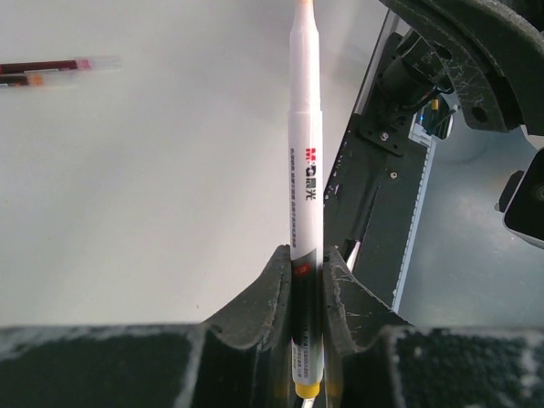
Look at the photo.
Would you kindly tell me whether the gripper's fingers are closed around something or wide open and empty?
The gripper's fingers are closed around something.
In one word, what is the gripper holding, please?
Pen
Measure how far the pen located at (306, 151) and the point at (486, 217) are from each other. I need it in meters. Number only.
0.517
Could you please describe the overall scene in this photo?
A black gripper is seen close up over a plain, pale surface, with a white pen-like item between its fingers. Two more slim items with dark and clear parts lie at the left edge. On the right there is black mechanical equipment above a grey floor.
